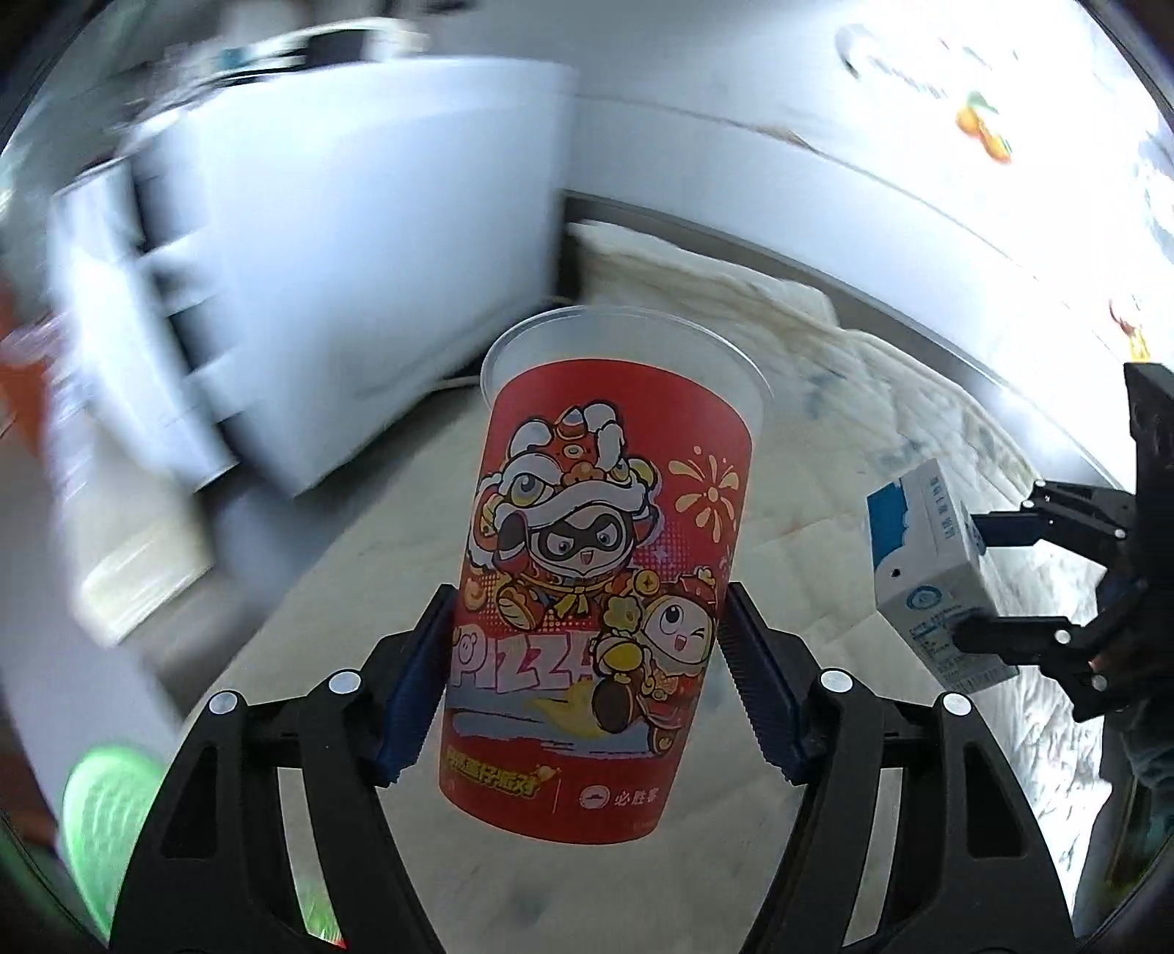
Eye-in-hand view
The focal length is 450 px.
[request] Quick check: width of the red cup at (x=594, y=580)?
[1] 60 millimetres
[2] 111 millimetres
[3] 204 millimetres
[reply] [1]
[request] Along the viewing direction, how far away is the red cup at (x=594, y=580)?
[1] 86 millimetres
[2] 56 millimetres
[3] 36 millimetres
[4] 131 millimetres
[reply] [1]
